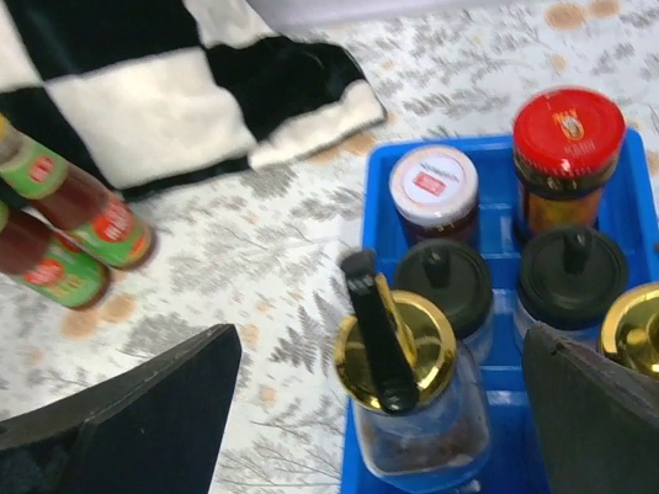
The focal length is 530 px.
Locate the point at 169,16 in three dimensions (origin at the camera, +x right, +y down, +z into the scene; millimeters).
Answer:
(-139, -201, 487)

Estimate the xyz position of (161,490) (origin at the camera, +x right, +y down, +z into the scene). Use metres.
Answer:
(-0.032, 0.046, 0.102)

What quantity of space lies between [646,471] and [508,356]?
1.079 ft

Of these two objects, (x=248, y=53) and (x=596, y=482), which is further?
(x=248, y=53)

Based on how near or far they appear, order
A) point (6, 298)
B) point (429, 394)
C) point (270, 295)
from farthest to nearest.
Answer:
point (6, 298), point (270, 295), point (429, 394)

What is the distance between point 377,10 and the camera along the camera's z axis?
631 mm

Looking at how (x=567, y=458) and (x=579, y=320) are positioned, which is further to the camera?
(x=579, y=320)

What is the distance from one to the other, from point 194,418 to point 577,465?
0.08 m

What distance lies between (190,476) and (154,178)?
0.48 metres

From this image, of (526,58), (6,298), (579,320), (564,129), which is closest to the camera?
(579,320)

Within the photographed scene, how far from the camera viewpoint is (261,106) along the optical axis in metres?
0.54

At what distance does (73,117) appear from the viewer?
50.1 centimetres

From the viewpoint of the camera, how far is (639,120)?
461 millimetres

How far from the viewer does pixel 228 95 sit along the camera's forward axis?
1.684ft

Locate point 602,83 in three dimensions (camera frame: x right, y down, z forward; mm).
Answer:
(262, -157, 492)

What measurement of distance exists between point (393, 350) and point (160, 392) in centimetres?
4.9

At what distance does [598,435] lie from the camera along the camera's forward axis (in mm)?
92

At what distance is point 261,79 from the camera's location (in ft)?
1.78

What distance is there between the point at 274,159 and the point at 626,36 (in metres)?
0.37

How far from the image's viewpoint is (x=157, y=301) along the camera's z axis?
51.4cm

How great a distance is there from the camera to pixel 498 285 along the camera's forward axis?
1.320ft

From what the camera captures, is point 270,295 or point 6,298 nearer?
point 270,295

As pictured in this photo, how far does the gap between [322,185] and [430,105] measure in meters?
0.14
